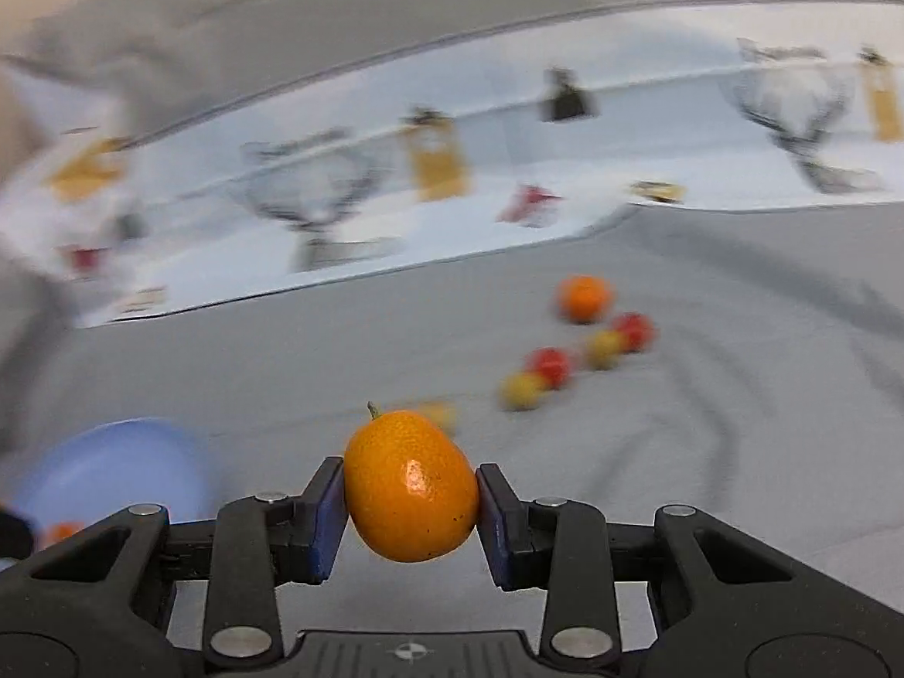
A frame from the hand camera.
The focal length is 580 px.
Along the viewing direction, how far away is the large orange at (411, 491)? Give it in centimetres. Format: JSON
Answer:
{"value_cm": 12.0}
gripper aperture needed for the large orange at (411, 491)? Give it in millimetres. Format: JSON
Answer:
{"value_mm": 29}
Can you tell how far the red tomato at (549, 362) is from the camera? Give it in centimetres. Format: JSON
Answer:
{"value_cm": 39.9}
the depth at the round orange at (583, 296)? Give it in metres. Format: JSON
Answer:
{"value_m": 0.444}
